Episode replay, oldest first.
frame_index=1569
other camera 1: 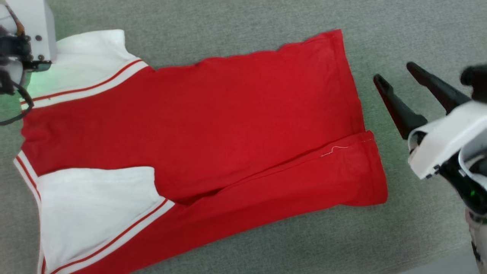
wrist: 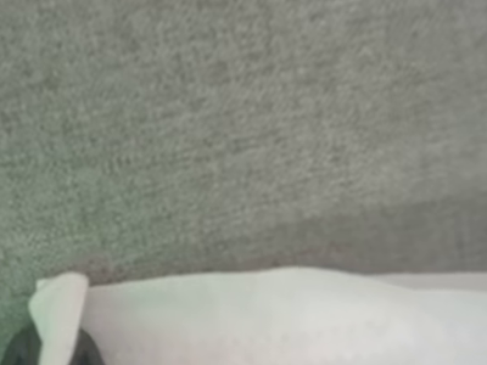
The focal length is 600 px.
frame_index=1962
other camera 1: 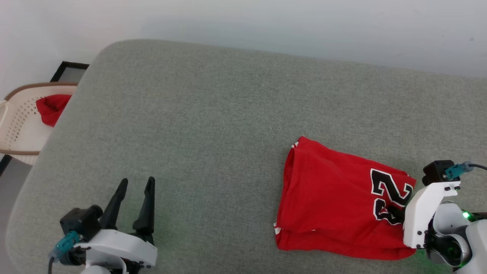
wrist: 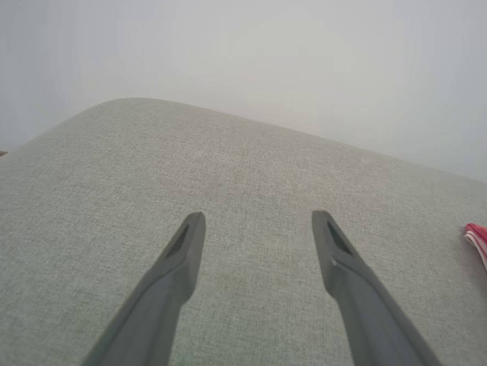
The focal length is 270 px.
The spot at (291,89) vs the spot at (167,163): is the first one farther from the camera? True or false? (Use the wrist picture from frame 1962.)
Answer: True.
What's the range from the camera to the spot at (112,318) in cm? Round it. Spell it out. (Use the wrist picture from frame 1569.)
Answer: Nine centimetres.
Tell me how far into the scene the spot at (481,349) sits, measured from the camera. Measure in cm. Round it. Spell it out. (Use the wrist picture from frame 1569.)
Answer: Eleven centimetres.
